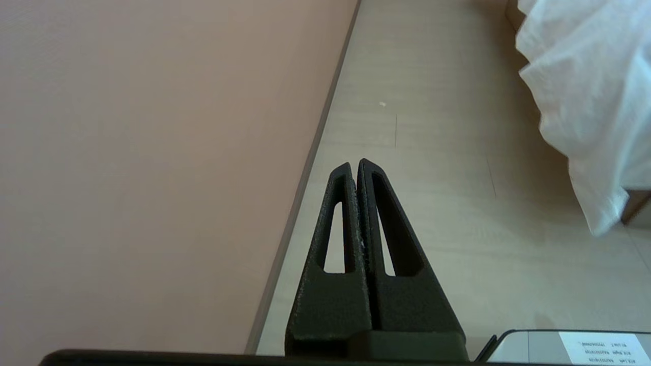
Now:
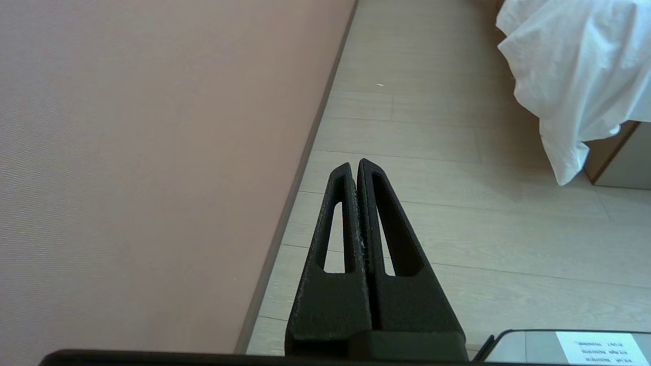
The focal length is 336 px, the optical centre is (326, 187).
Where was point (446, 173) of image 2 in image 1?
[458, 210]
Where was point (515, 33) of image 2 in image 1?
[540, 60]
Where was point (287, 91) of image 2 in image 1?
[277, 126]
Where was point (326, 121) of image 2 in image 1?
[323, 146]
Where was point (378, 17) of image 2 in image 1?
[379, 26]
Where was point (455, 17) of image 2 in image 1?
[462, 27]
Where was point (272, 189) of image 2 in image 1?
[260, 242]
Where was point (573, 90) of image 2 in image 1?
[614, 132]
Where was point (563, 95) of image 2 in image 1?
[601, 137]
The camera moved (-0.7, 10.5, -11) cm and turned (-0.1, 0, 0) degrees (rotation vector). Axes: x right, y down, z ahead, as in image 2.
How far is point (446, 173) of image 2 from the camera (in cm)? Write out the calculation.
In image 1: (458, 210)
Lens distortion: small
Without the rotation = (458, 210) rotated by (0.1, 0, 0) degrees = (458, 209)
Shift in y = 209 − 173 = 36 px
Pixels from centre = 209 − 187 = 22 px
Depth = (focal length × move down − pixels from centre × move ahead) / shift = (336 × 10.5 − 22 × (-11)) / 36 = (3528 − (-242)) / 36 = 3770 / 36 = 104.7 cm
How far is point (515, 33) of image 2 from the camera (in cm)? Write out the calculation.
In image 1: (540, 60)
Lens distortion: small
Without the rotation = (540, 60) rotated by (0.1, 0, 0) degrees = (540, 59)
Shift in y = 59 − 33 = 26 px
Pixels from centre = 59 − 187 = -128 px
Depth = (focal length × move down − pixels from centre × move ahead) / shift = (336 × 10.5 − (-128) × (-11)) / 26 = (3528 − 1408) / 26 = 2120 / 26 = 81.5 cm
